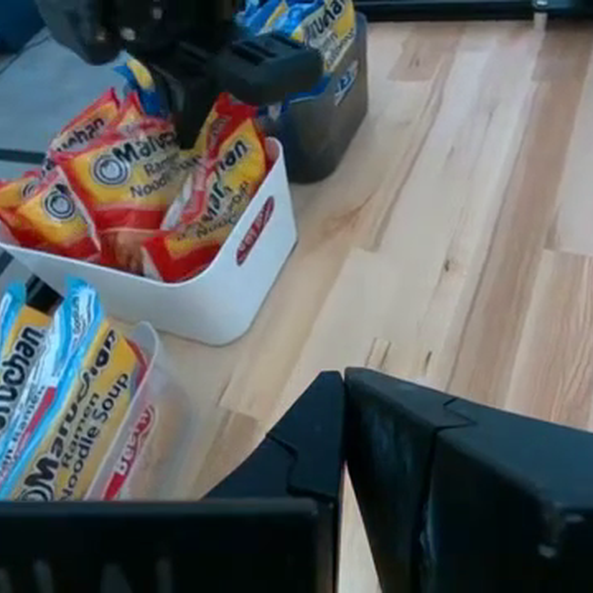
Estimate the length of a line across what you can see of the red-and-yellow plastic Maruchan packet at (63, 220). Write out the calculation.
Physical span ≈ 3.5 cm
Opposite edges: (38, 233), (81, 211)
Apparent span = sqrt((81 - 38)^2 + (233 - 211)^2) = 48 px
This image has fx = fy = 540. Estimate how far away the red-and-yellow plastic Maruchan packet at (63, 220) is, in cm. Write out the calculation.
Depth = focal length * physical span / apparent span = 540 * 3.5 / 48 = 39.4 cm
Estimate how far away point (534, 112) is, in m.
0.453
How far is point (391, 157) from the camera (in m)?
0.466
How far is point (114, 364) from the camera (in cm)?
27.9
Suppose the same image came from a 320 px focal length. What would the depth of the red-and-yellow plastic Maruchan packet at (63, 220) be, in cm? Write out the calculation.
Depth = focal length * physical span / apparent span = 320 * 3.5 / 48 = 23.3 cm
